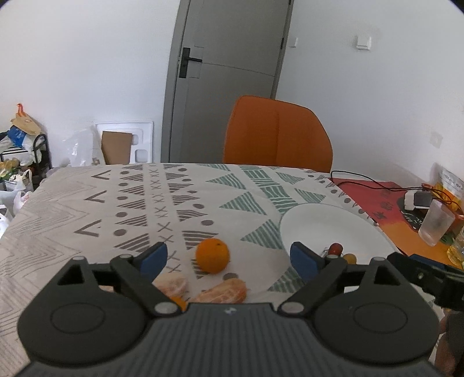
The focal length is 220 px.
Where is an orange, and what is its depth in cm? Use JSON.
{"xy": [211, 254], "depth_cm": 24.0}
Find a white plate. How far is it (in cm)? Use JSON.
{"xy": [318, 225], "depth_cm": 33.8}
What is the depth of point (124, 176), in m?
0.400
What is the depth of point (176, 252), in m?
0.266
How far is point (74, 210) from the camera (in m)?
0.286
